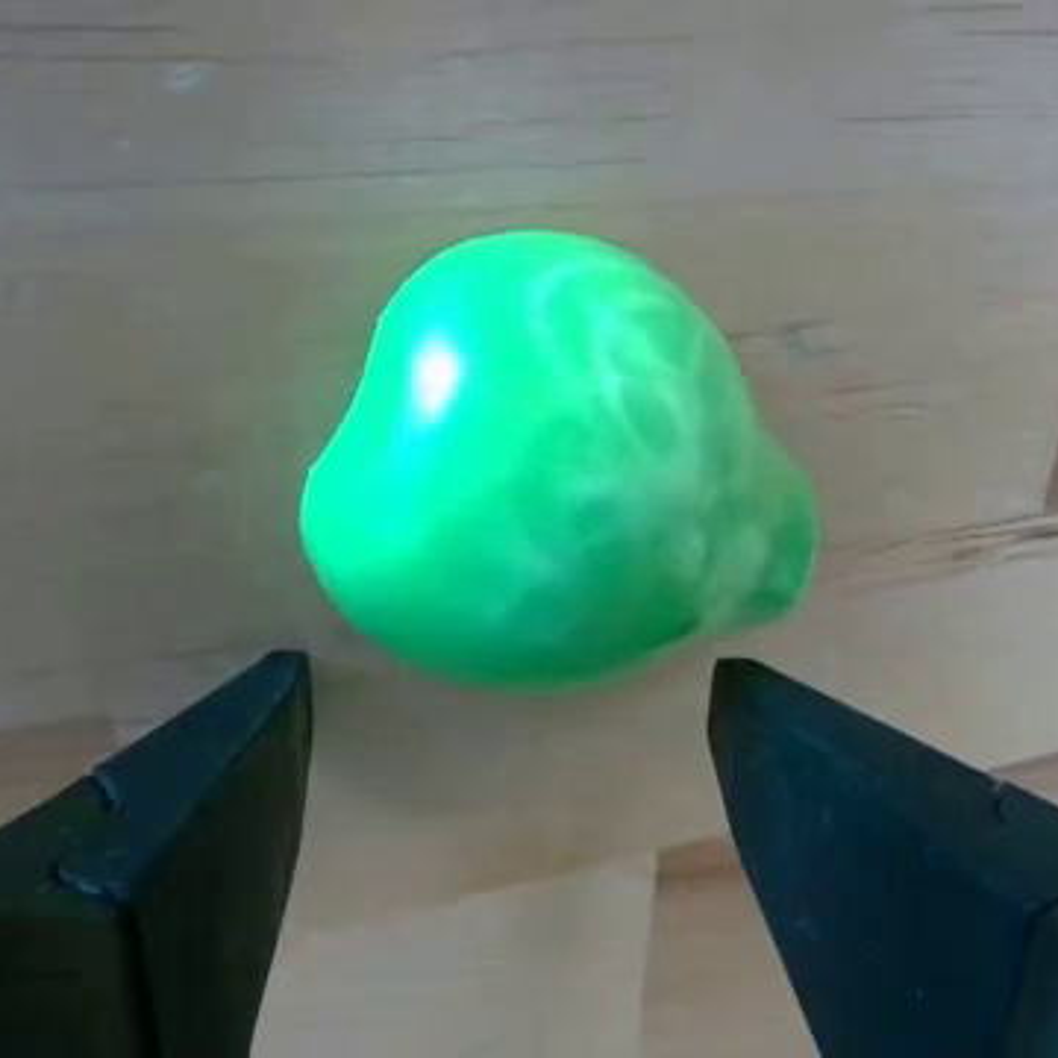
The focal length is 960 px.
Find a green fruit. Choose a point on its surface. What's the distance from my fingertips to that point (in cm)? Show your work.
Where the fingertips would meet: pixel (506, 704), depth ≈ 11.0 cm
Green fruit: pixel (559, 509), depth ≈ 8.2 cm
Ahead = object depth − fingertip depth = 8.2 − 11.0 = -2.8 cm
Right of the fingertips ≈ 0.2 cm
Down from the fingertips ≈ -2.1 cm
Distance = √(ahead² + right² + down²) = √((-2.8)² + 0.2² + (-2.1)²) = 3.5 cm
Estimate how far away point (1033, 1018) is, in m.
0.057
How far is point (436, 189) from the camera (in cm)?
9.0
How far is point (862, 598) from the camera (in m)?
0.125
